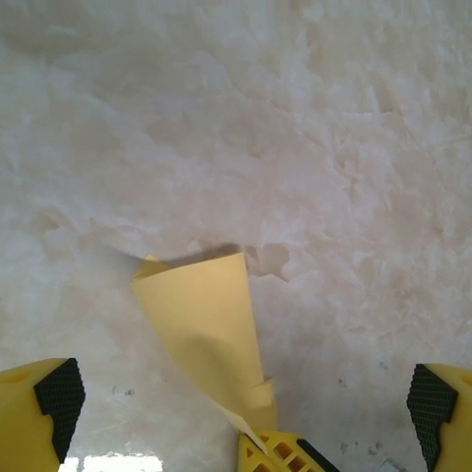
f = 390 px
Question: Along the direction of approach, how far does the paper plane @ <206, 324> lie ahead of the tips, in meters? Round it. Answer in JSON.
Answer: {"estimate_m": 0.13}

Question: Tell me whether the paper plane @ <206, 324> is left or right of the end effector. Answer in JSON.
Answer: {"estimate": "left"}

